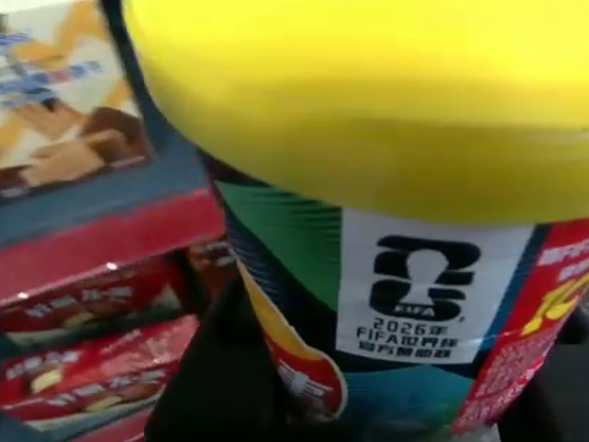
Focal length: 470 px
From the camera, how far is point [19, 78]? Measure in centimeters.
26.2 centimeters from the camera.
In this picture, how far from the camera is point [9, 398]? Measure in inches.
It's roughly 21.8 inches from the lens.
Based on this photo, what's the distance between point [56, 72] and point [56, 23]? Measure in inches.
Best guess: 1.1 inches.
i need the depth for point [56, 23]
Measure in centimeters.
That's 25.0 centimeters.
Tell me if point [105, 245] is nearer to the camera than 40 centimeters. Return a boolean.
True
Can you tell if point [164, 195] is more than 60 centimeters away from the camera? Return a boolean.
False
